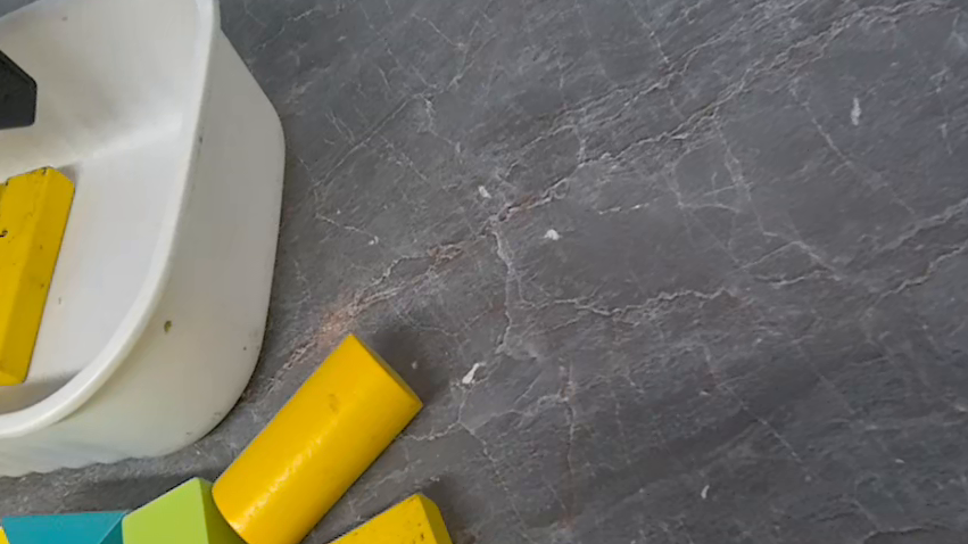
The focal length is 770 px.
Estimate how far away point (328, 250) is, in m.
0.273
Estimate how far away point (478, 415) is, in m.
0.226
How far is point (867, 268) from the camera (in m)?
0.193
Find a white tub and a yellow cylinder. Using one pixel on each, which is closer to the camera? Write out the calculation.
White tub: pixel (152, 107), depth ~ 32.5 cm
Yellow cylinder: pixel (350, 406), depth ~ 21.6 cm
Depths: 21.6 < 32.5
Answer: yellow cylinder
